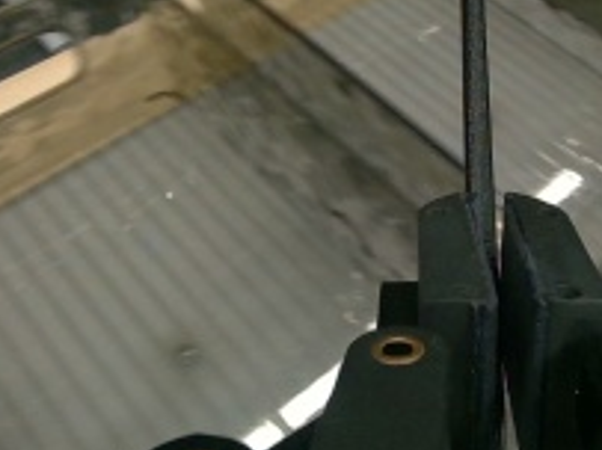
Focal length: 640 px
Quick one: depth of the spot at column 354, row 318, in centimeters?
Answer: 26.1 centimeters
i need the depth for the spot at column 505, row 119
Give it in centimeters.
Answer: 30.9 centimeters
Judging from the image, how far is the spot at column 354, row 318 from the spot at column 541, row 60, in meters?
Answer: 0.179 meters
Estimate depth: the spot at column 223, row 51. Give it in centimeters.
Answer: 28.7 centimeters
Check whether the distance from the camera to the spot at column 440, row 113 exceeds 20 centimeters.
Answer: Yes
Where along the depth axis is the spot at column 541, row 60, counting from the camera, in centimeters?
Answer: 32.9 centimeters
